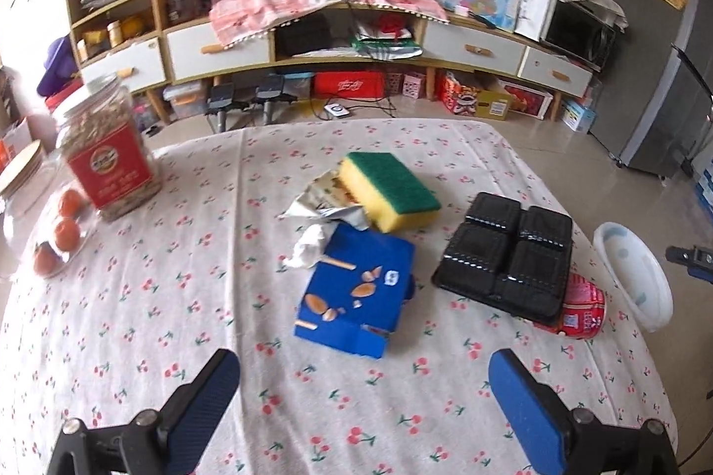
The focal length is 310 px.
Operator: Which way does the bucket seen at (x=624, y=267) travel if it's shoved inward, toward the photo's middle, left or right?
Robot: Left.
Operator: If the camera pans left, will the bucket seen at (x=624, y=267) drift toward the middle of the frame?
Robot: No.
